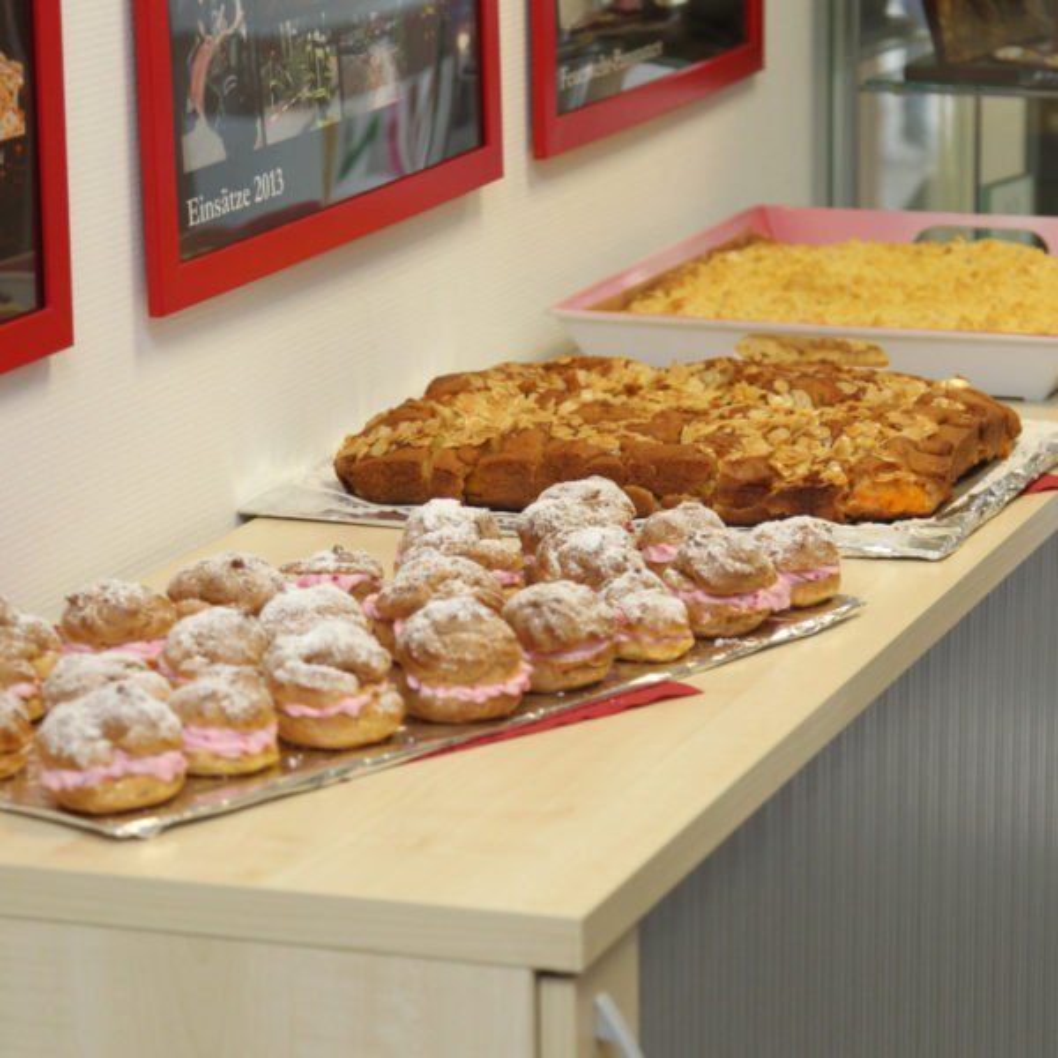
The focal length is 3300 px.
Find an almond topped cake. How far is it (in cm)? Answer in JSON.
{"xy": [685, 436], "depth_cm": 220.1}
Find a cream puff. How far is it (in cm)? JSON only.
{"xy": [111, 752], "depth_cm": 157.7}
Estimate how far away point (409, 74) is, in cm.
234.8
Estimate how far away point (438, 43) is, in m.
2.386
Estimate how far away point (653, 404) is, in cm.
228.9
